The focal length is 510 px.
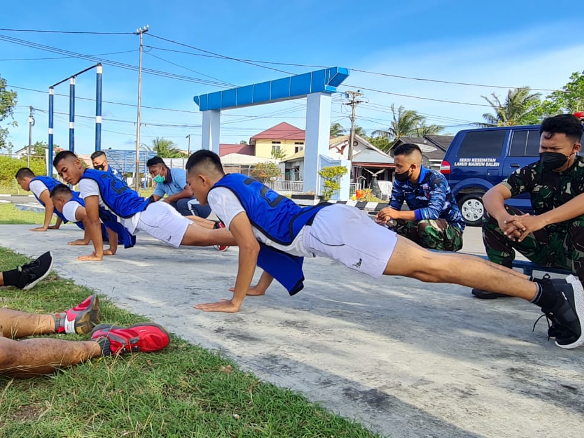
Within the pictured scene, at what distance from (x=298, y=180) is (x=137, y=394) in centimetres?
4178

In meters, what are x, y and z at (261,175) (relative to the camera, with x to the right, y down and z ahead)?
(-2.50, -3.41, 40.17)

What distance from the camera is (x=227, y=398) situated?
193 centimetres

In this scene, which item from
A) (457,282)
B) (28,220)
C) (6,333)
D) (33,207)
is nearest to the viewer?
(6,333)

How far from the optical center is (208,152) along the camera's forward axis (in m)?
3.76

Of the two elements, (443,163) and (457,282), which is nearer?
(457,282)

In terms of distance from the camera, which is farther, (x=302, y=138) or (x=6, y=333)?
(x=302, y=138)

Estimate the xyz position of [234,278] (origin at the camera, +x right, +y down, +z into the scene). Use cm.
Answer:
(-52, 54, 457)

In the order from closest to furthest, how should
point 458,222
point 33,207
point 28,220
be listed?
1. point 458,222
2. point 28,220
3. point 33,207

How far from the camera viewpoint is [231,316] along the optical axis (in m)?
3.22

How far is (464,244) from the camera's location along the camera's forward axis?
318 inches

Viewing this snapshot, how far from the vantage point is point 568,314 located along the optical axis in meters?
2.86

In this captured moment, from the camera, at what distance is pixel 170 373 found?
211cm

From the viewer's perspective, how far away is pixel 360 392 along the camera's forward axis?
2124mm

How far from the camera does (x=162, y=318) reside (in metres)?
3.07

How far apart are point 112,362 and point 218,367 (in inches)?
18.1

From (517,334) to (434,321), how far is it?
0.46m

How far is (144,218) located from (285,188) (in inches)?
1334

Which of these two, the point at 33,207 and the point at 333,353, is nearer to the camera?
the point at 333,353

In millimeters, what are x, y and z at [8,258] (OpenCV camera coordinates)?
(-2792, 392, 4768)

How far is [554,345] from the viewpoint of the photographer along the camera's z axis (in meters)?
2.95

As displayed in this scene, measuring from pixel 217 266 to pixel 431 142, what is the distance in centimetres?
4262

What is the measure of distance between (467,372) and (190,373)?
1.26 meters
